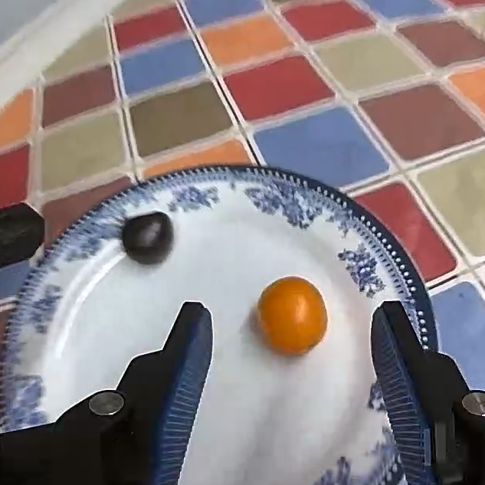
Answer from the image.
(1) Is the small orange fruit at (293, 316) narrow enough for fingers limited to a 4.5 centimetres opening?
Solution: Yes
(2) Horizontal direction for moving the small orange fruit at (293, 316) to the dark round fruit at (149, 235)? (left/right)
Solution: Left
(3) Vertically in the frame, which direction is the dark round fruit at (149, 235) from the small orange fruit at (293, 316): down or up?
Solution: Up
